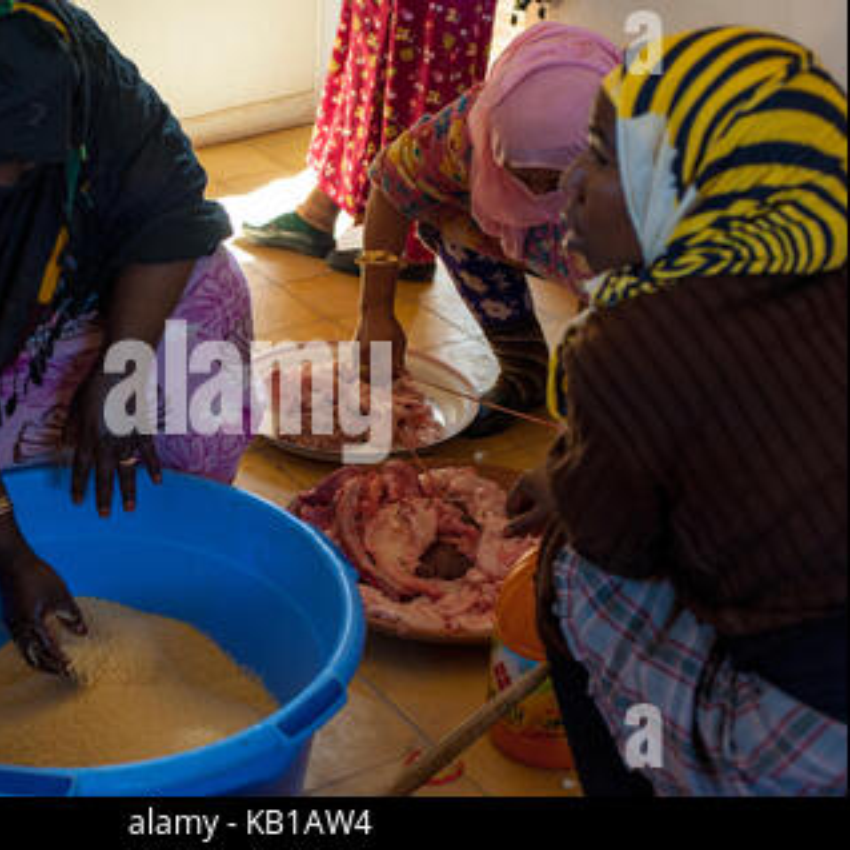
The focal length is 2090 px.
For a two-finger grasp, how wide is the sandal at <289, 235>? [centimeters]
Approximately 8 cm.
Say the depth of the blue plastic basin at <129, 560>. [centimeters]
Approximately 308 cm.
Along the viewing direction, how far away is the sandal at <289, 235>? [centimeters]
Approximately 443 cm.
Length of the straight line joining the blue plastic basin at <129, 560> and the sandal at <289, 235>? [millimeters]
Approximately 1500 mm.
